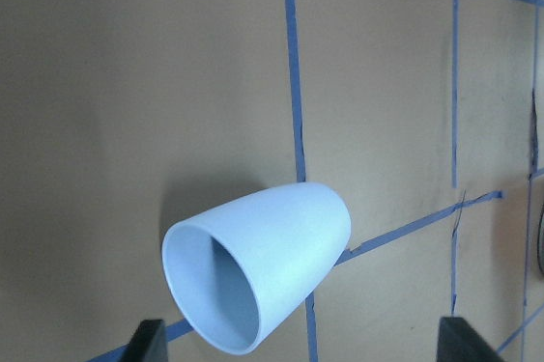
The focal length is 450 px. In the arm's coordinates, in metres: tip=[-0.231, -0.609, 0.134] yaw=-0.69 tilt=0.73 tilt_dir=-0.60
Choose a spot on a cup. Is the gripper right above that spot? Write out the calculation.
Cup: at (243, 263)
Where the gripper would land: (136, 260)
Gap right in the image ≈ 0.023 m
Gap up in the image ≈ 0.008 m
Image right, in the arm's axes = (cos(yaw), sin(yaw)) = (cos(-0.69), sin(-0.69)) = (0.771, -0.637)
Image up, in the arm's axes = (-sin(yaw), cos(yaw)) = (0.637, 0.771)
Move = gap right × image right + gap up × image up = 0.023 × (0.771, -0.637) + 0.008 × (0.637, 0.771) = (0.023, -0.008) m
Goal = tip + move = (-0.231, -0.609) + (0.023, -0.008) = (-0.208, -0.617) m
Distance to move = √(0.023² + (-0.008)²) = 0.024 m
Lined up (within 0.02 m)? 0.024 ≥ 0.02, so no
